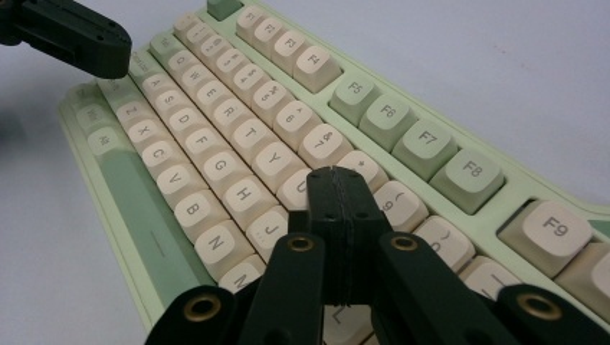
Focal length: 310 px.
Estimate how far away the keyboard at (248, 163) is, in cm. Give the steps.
Physical size ≈ 19.8 cm
Edge pixels: (78, 163), (521, 165)
Size in pixels = √((521 − 78)² + (165 − 163)²) = 443 px
Distance from the camera = focal length × physical size / size in pixels = 310 × 19.8 / 443 = 13.9 cm
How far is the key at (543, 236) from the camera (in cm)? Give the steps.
Physical size ≈ 1.9 cm
Edge pixels: (526, 259), (566, 208)
Size in pixels = √((566 − 526)² + (259 − 208)²) = 65 px
Distance from the camera = focal length × physical size / size in pixels = 310 × 1.9 / 65 = 9.1 cm
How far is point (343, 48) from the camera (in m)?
0.205
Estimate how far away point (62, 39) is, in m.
0.135
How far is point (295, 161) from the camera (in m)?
0.125
